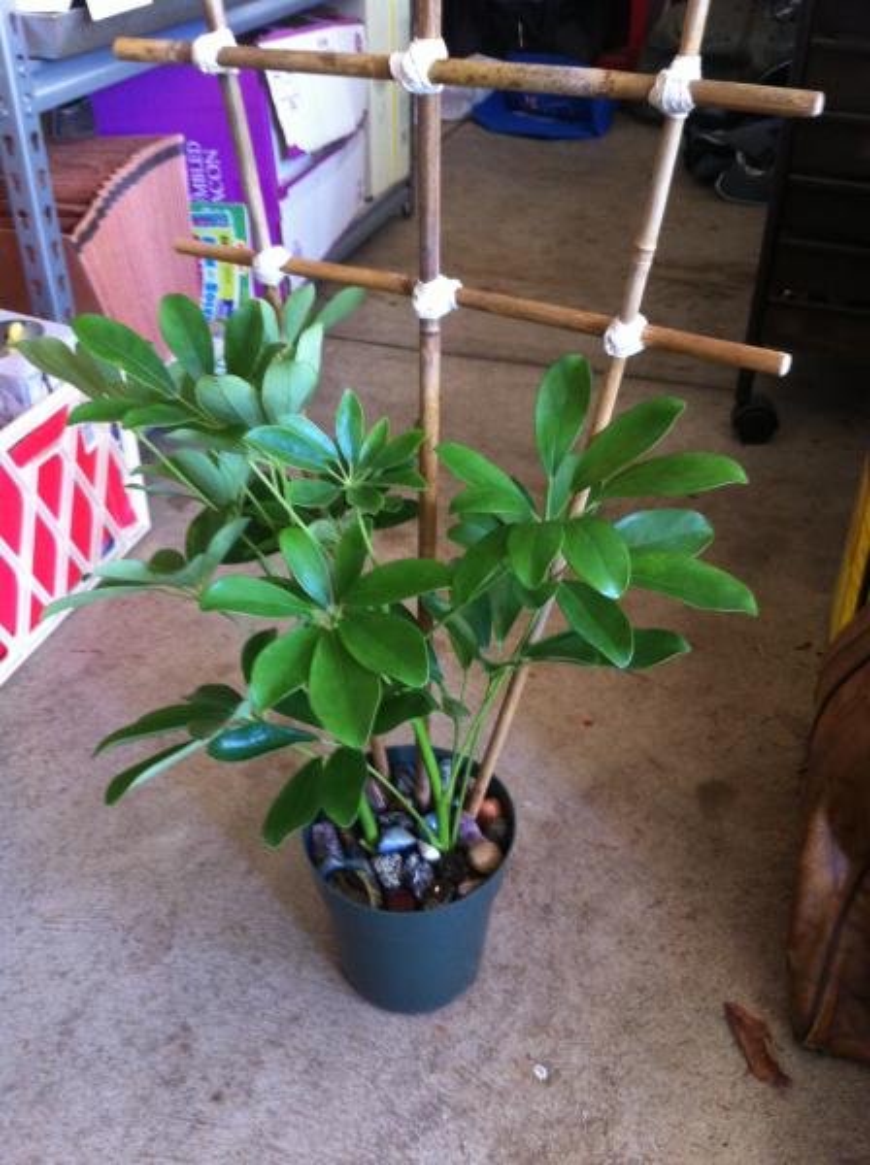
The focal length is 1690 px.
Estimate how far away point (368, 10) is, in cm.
235.6
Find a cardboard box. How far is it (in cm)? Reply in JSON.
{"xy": [210, 121], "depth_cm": 202.9}
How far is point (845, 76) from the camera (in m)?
1.821
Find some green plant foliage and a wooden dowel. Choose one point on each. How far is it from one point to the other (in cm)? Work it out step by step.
Green plant foliage: at (342, 560), depth ≈ 107.7 cm
Wooden dowel: at (488, 78), depth ≈ 108.5 cm
Gap in the image plane ≈ 32.3 cm
Depth gap = 108.5 - 107.7 = 0.8 cm
Straight-line distance = sqrt(gap in the image plane^2 + depth gap^2) = sqrt(32.3^2 + 0.8^2) = 32.3 cm
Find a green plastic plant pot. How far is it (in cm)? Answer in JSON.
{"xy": [414, 936], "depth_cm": 129.7}
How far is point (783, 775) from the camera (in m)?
1.603
